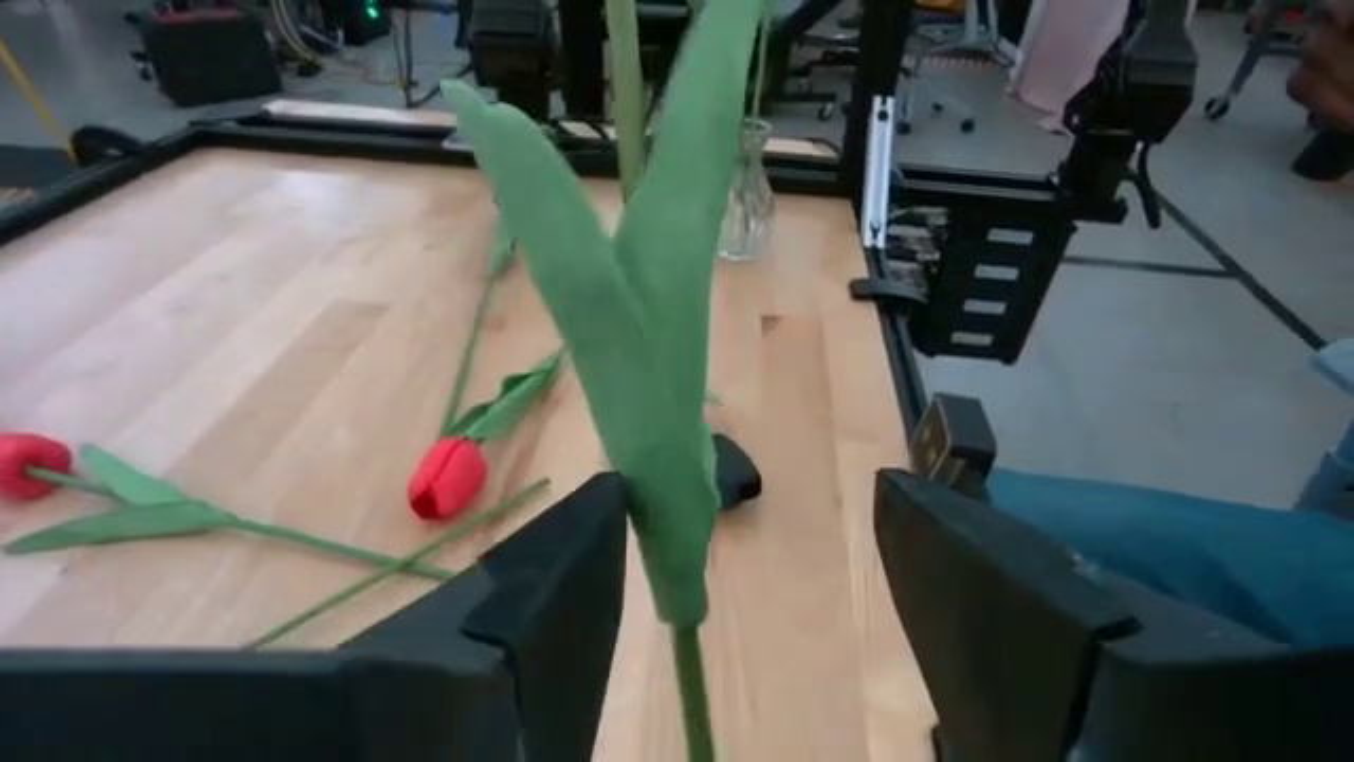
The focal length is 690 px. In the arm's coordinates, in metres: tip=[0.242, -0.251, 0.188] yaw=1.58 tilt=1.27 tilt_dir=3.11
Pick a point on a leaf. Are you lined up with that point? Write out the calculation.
Leaf: at (675, 555)
Spot straight below the gripper: below the picture
Offset right in the picture: about -0.010 m
Offset up in the picture: about -0.001 m
Picture right, in the arm's axes = (cos(yaw), sin(yaw)) = (cos(1.58), sin(1.58)) = (-0.009, 1.000)
Picture up, in the arm's axes = (-sin(yaw), cos(yaw)) = (-1.000, -0.009)
Move = offset right * picture right + offset up * picture up = -0.010 * (-0.009, 1.000) + (-0.001) * (-1.000, -0.009) = (0.001, -0.010) m
Target = tip + move = (0.242, -0.251) + (0.001, -0.010) = (0.243, -0.261) m
Distance to move = sqrt(0.001^2 + (-0.010)^2) = 0.010 m
Lined up (within 0.02 m)? 0.010 < 0.02, so yes
